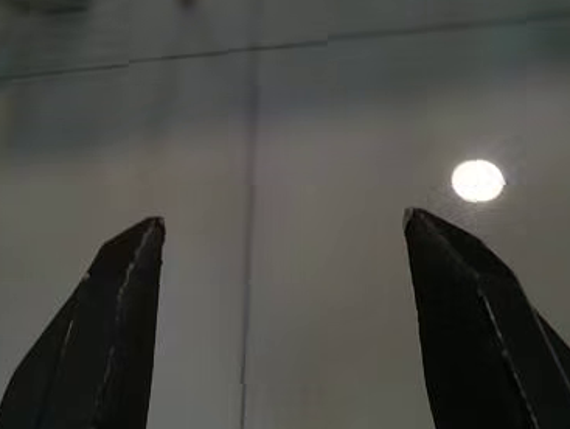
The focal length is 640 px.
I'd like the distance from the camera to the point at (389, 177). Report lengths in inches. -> about 34.4 in
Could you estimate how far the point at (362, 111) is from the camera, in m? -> about 0.907 m
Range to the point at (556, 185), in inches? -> about 33.6 in
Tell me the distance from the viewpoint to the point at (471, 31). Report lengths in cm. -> about 92.0 cm
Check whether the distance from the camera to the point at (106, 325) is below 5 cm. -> no
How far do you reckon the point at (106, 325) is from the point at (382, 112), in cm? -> about 85.1 cm
